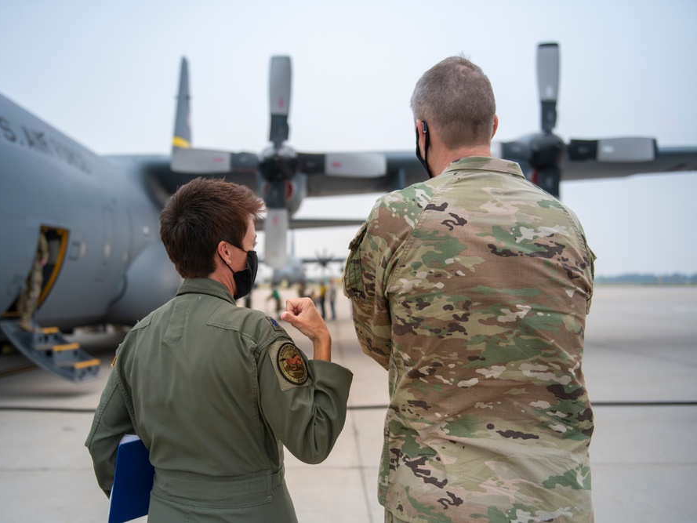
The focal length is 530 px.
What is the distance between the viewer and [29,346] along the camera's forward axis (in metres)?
6.90

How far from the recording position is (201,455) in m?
1.42

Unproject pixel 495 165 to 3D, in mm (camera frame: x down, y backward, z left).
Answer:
(-258, -1434, -398)

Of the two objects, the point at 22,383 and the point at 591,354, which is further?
the point at 591,354

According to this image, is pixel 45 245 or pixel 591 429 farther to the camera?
pixel 45 245

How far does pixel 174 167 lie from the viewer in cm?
1049

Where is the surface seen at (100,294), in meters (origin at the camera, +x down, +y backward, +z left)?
(0.55, -8.70, 4.13)

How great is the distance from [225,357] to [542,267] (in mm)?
845

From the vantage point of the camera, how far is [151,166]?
1126 centimetres

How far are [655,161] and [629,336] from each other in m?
4.33

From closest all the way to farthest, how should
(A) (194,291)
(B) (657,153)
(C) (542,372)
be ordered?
(C) (542,372) < (A) (194,291) < (B) (657,153)

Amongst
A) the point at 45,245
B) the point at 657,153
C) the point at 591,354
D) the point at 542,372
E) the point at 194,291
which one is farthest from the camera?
the point at 657,153

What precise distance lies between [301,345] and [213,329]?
10092 mm

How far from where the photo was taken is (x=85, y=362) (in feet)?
23.5

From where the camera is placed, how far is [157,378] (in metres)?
1.45

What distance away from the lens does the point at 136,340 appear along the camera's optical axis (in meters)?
1.56

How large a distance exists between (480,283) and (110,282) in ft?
28.8

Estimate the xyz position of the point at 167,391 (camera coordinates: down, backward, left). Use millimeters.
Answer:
(353, -1421, 492)

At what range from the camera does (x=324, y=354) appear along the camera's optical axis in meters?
1.49

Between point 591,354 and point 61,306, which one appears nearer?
point 61,306

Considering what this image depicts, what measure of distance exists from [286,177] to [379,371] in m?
4.63

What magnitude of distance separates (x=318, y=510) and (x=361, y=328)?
2382mm

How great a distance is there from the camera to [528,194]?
1.39m
